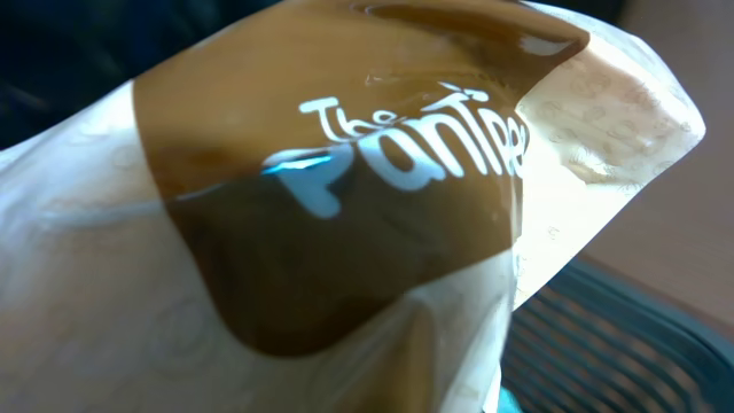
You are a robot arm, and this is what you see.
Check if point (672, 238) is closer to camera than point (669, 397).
No
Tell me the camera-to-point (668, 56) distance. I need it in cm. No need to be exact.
The distance between the lens and point (668, 56) is 70 cm.
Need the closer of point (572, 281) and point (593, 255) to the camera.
Of point (572, 281) and point (593, 255), nearest the camera position is point (572, 281).
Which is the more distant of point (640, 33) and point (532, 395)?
Of the pair point (640, 33) and point (532, 395), the one farther out is point (640, 33).
